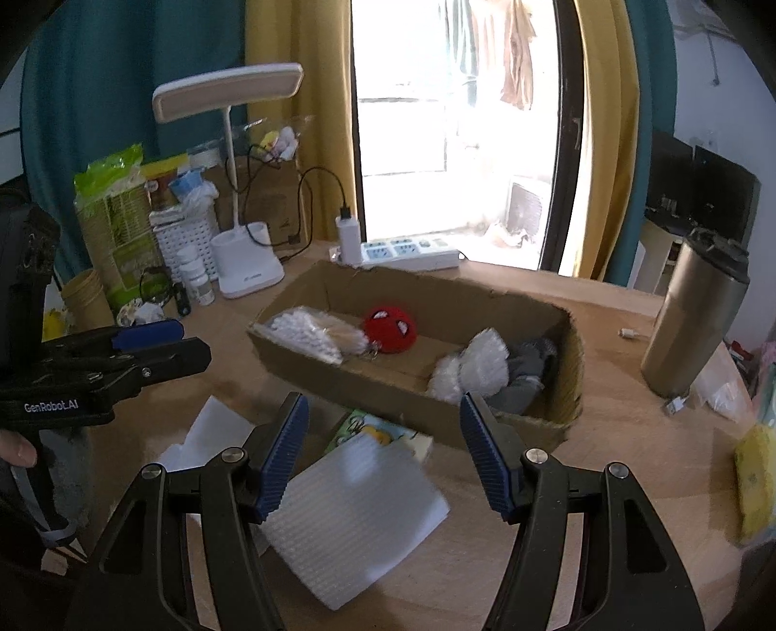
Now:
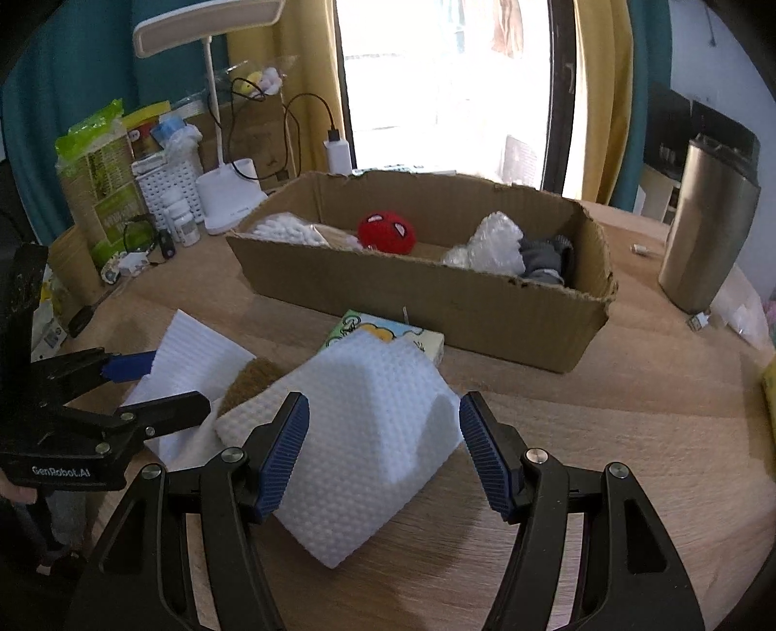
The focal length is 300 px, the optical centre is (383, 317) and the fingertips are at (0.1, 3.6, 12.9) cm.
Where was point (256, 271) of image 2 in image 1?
[272, 361]
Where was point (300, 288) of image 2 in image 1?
[312, 382]
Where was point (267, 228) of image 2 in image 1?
[284, 324]
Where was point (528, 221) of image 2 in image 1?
[518, 325]
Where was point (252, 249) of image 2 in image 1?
[270, 347]
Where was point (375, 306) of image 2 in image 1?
[377, 408]
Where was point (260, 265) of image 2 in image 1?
[276, 358]
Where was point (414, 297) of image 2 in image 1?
[409, 410]
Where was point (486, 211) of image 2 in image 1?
[480, 322]
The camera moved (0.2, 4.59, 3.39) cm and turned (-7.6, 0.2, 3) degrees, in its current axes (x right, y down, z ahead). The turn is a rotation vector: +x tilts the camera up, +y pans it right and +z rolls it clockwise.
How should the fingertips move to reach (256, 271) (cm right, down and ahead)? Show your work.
Same point in image 1: (272, 361)
Lens distortion: too large to triangulate
Estimated depth ≈ 21.6 cm
Right of the camera ≈ -9.8 cm
Down from the camera ≈ -3.6 cm
From the fingertips = (right, down, depth) - fingertips = (-9.8, -3.6, 21.6) - (0.1, 3.6, 12.9) = (-9.9, -7.2, 8.7) cm
Would the fingertips close on that exact spot? no
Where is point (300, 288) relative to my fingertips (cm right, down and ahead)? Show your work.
Same point in image 1: (312, 382)
Lens distortion: too large to triangulate
Estimated depth ≈ 20.8 cm
Right of the camera ≈ -5.9 cm
Down from the camera ≈ -2.1 cm
From the fingertips = (right, down, depth) - fingertips = (-5.9, -2.1, 20.8) - (0.1, 3.6, 12.9) = (-6.0, -5.7, 7.9) cm
Would the fingertips close on that exact spot? no
